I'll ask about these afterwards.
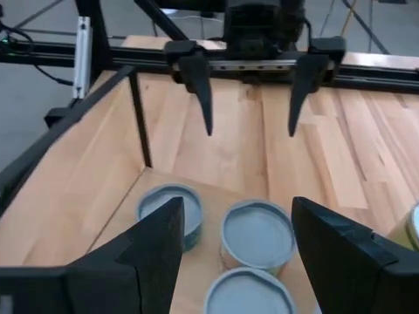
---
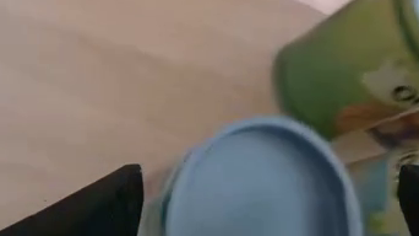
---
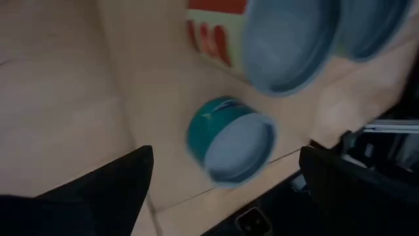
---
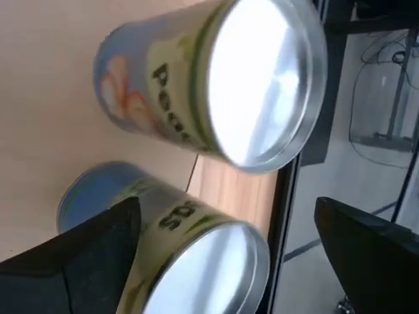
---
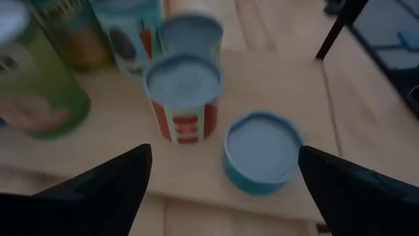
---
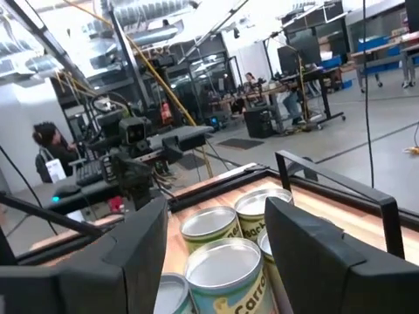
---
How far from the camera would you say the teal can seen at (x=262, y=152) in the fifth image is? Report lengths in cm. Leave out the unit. 17.9
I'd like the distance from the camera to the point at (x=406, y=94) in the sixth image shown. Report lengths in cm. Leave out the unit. 483.1
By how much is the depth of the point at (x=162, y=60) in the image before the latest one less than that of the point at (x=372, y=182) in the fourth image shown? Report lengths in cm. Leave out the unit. 282.2
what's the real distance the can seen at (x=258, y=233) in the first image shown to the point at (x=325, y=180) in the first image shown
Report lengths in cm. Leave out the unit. 21.7
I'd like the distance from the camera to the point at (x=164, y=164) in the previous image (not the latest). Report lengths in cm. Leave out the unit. 18.9
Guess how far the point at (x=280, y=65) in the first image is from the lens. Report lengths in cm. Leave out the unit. 29.6
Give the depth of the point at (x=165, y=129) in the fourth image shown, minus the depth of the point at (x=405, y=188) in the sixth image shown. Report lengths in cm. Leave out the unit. -201.0
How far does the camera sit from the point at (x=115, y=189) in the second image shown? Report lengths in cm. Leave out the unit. 8.8
